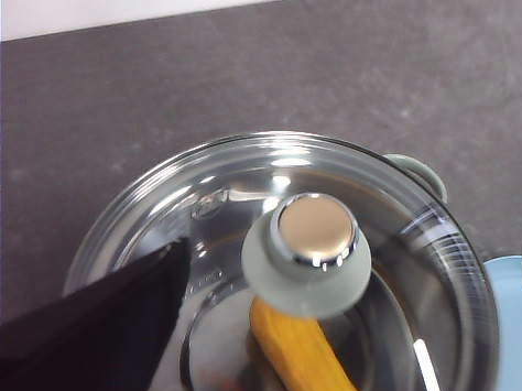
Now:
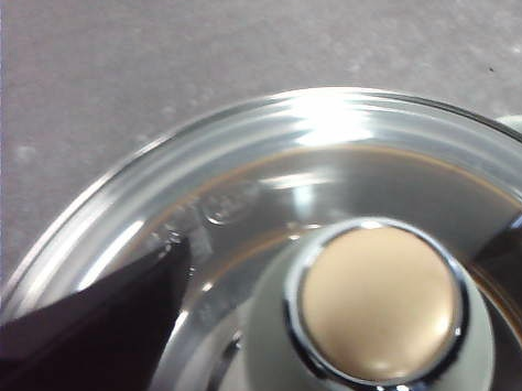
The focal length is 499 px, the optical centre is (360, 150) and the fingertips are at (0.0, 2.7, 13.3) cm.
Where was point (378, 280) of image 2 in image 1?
[315, 219]
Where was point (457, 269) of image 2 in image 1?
[353, 220]
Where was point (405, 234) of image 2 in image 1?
[329, 200]
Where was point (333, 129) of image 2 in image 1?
[281, 157]
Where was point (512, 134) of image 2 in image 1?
[393, 165]
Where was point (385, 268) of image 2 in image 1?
[319, 214]
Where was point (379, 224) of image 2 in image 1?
[317, 195]
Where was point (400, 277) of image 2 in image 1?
[325, 219]
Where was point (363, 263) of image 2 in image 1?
[308, 212]
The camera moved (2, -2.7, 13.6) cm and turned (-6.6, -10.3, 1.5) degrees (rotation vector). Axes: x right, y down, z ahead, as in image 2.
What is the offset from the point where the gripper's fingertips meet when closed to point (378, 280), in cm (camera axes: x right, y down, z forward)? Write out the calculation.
In image 1: (315, 219)
Lens distortion: small
With the camera's turn undone = (315, 219) rotated by (6.6, 10.3, -1.5) degrees = (406, 161)
Disparity in y = 161 - 280 = -119 px
Pixels from centre = 161 - 150 = 11 px
Depth = (focal length * move down - pixels from centre * move ahead) / disparity = (499 * (-2.7) - 11 * 13.6) / (-119) = (-1347.3 - 149.6) / (-119) = -1496.9 / (-119) = 12.6 cm
Right of the camera = (x - centre x) * depth / focal length = (378 - 360) * 12.6 / 499 = 0.5 cm
Down from the camera = (y - centre y) * depth / focal length = (280 - 150) * 12.6 / 499 = 3.3 cm
From the fingertips = (right, down, depth) - fingertips = (0.5, 3.3, 12.6) - (0.0, 2.7, 13.3) = (0.5, 0.6, -0.7) cm
Would closing now pinch that exact spot? yes
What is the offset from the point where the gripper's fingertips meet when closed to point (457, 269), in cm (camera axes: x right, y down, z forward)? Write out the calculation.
In image 1: (353, 220)
Lens distortion: small
With the camera's turn undone = (353, 220) rotated by (6.6, 10.3, -1.5) degrees = (444, 161)
Disparity in y = 161 - 269 = -108 px
Pixels from centre = 161 - 150 = 11 px
Depth = (focal length * move down - pixels from centre * move ahead) / disparity = (499 * (-2.7) - 11 * 13.6) / (-108) = (-1347.3 - 149.6) / (-108) = -1496.9 / (-108) = 13.9 cm
Right of the camera = (x - centre x) * depth / focal length = (457 - 360) * 13.9 / 499 = 2.7 cm
Down from the camera = (y - centre y) * depth / focal length = (269 - 150) * 13.9 / 499 = 3.3 cm
From the fingertips = (right, down, depth) - fingertips = (2.7, 3.3, 13.9) - (0.0, 2.7, 13.3) = (2.7, 0.6, 0.6) cm
Would closing now pinch that exact spot? maybe
